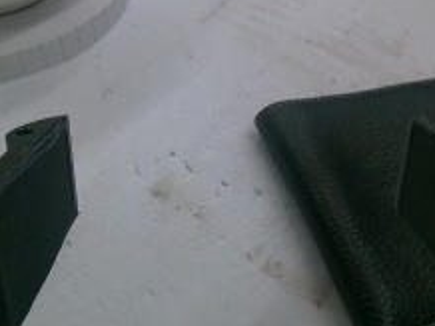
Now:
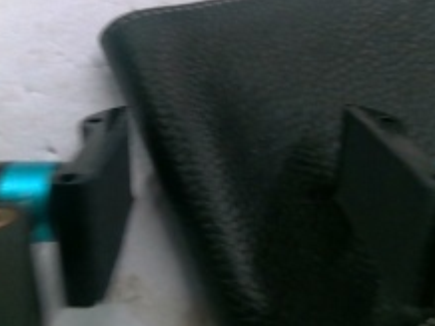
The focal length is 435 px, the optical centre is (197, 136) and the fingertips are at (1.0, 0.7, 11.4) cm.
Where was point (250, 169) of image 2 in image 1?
[357, 193]
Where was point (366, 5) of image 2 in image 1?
[432, 103]
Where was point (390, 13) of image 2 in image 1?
out of view
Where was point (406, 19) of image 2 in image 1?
out of view
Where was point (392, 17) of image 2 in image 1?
out of view
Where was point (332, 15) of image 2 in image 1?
[408, 107]
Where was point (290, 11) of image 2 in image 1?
[379, 104]
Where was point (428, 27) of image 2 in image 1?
out of view
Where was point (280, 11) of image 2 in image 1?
[372, 104]
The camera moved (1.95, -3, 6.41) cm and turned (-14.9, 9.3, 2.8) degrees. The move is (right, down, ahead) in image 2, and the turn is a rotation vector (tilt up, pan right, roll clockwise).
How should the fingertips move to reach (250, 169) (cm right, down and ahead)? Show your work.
Same point in image 1: (357, 193)
Lens distortion: small
Without the rotation = (357, 193) rotated by (14.9, -9.3, -2.8) degrees = (280, 73)
Shift in y = 73 - 169 = -96 px
Pixels from centre = 73 - 136 = -63 px
Depth = (focal length * move down - pixels from centre * move ahead) / shift = (435 * (-3) - (-63) * 6.41) / (-96) = (-1305 - (-403.83)) / (-96) = -901.17 / (-96) = 9.4 cm
Right of the camera = (x - centre x) * depth / focal length = (250 - 197) * 9.4 / 435 = 1.1 cm
Down from the camera = (y - centre y) * depth / focal length = (169 - 136) * 9.4 / 435 = 0.7 cm
From the fingertips = (right, down, depth) - fingertips = (1.1, 0.7, 9.4) - (1.0, 0.7, 11.4) = (0.1, 0.0, -2.0) cm
Between the fingers? yes
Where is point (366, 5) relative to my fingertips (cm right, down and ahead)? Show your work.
Same point in image 1: (432, 103)
Lens distortion: small, but the point shifts too little to triangulate reliably
Depth ~ 13.1 cm
Right of the camera = (x - centre x) * depth / focal length = (366 - 197) * 13.1 / 435 = 5.1 cm
Down from the camera = (y - centre y) * depth / focal length = (5 - 136) * 13.1 / 435 = -3.9 cm
From the fingertips = (right, down, depth) - fingertips = (5.1, -3.9, 13.1) - (1.0, 0.7, 11.4) = (4.1, -4.6, 1.7) cm
Between the fingers? no
